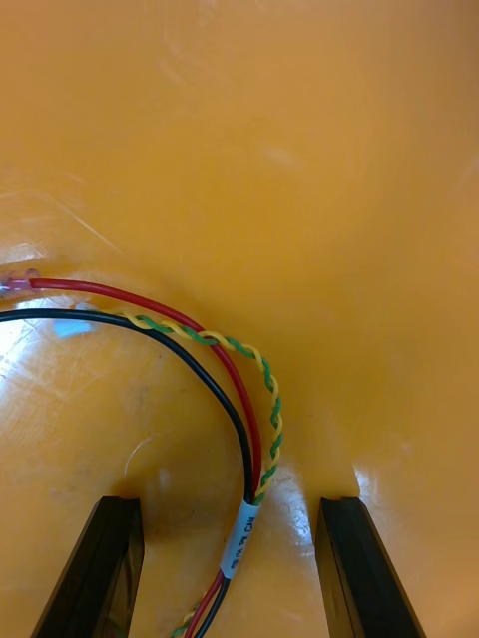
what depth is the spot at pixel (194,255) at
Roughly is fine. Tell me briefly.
Close to 82 mm.

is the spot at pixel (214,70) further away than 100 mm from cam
No.

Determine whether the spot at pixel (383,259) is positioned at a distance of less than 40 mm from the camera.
No.

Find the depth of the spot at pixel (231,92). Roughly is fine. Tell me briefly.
72 mm from the camera.

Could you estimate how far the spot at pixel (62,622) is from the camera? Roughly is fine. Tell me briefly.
69 mm, roughly.

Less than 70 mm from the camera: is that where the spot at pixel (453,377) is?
No.

